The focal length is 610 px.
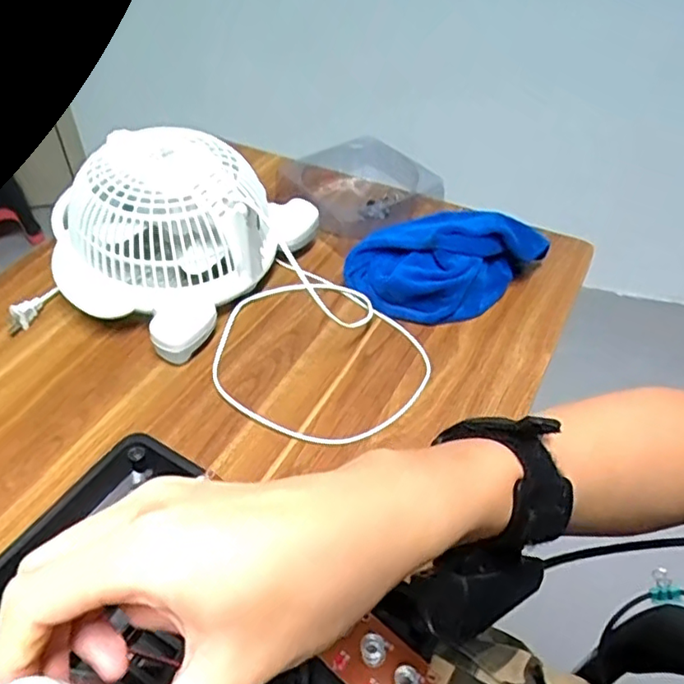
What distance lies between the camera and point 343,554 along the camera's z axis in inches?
8.26

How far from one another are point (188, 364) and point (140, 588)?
0.437 metres

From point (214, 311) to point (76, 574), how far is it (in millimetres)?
453

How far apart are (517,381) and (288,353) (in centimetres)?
23.3

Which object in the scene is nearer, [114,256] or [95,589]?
[95,589]

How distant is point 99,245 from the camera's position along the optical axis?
60.9cm

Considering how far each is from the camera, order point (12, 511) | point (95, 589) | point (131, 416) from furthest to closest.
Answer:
point (131, 416) → point (12, 511) → point (95, 589)

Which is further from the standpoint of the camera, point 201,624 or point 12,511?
point 12,511

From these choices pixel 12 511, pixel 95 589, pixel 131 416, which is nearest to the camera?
pixel 95 589

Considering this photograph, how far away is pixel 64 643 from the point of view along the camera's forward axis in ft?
0.716

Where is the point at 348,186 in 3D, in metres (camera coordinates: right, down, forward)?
(0.010, -0.233, 0.906)

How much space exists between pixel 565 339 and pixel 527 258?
2.822 ft

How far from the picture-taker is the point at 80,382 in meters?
0.592

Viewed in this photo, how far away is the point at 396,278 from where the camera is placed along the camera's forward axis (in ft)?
2.141

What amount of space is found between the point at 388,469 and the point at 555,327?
478 mm

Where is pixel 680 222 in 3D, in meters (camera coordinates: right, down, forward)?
(0.406, -0.143, 0.726)

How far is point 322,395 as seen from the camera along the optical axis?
58.0cm

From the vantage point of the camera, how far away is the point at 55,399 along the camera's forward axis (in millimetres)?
577

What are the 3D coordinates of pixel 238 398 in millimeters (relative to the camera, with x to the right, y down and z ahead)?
(-99, 54, 581)

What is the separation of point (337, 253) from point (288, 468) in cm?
31.3

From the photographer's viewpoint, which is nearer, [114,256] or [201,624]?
[201,624]

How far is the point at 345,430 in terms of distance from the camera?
1.825 feet

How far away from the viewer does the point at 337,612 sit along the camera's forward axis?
0.206 m
